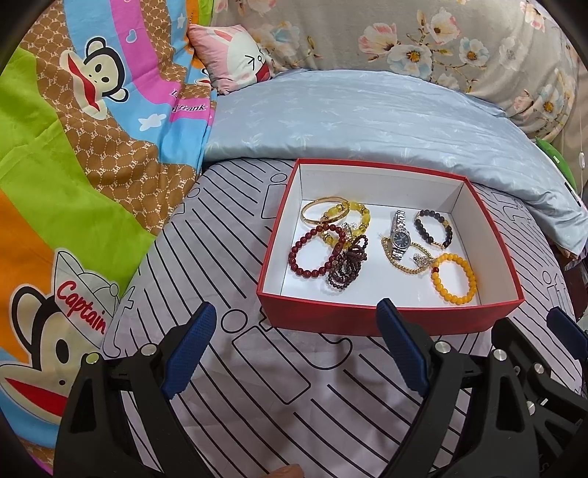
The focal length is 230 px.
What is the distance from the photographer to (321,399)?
0.148m

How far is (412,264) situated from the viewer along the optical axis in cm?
22.4

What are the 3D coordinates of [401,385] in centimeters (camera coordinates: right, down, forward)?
(9.1, 12.5, 14.6)

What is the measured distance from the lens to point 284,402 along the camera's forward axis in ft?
0.488

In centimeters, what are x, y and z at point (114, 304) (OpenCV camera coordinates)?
(-23.0, 8.4, 21.3)

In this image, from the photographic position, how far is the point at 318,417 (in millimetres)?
139

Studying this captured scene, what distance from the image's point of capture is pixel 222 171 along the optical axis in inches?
14.80

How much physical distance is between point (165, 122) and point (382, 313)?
19.40 inches

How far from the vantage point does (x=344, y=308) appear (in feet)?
0.449

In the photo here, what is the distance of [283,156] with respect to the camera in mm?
372

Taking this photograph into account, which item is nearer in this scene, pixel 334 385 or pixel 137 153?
pixel 334 385

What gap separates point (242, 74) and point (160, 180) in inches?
24.37

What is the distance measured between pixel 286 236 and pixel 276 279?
1.91 inches

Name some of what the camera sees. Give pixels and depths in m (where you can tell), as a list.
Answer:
- pink pillow (235, 63): 0.644 m
- colourful monkey blanket (74, 147)
- red bead bracelet (311, 254)
- gold chain (404, 263)
- gold bangle (321, 212)
- red box (371, 321)

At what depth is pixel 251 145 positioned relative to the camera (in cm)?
36.8

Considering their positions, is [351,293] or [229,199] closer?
[351,293]

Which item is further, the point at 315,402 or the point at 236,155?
the point at 236,155

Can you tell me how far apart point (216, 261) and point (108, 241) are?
15.8 cm
